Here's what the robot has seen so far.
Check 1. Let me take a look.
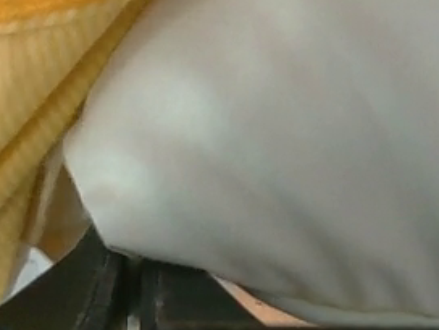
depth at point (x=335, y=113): 0.115 m
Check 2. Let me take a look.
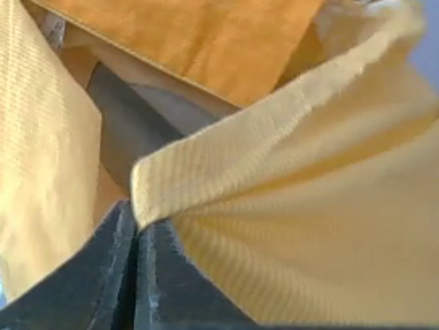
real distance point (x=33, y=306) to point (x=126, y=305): 0.015 m
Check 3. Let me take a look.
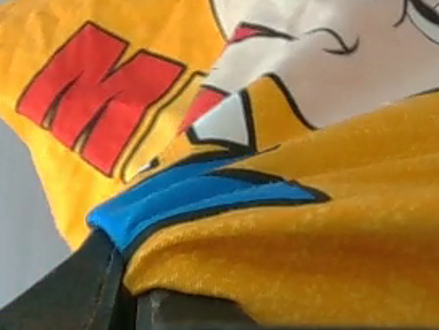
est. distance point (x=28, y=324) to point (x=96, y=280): 0.018 m
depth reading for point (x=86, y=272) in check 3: 0.098 m
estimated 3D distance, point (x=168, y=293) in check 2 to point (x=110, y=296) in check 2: 0.008 m
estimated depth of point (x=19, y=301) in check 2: 0.087 m
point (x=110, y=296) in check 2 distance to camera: 0.090 m
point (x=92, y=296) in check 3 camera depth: 0.089 m
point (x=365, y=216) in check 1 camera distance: 0.117 m
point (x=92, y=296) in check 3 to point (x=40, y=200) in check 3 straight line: 0.879 m
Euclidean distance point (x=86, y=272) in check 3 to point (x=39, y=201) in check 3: 0.869 m
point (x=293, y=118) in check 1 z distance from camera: 0.115 m
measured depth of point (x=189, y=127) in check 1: 0.115 m
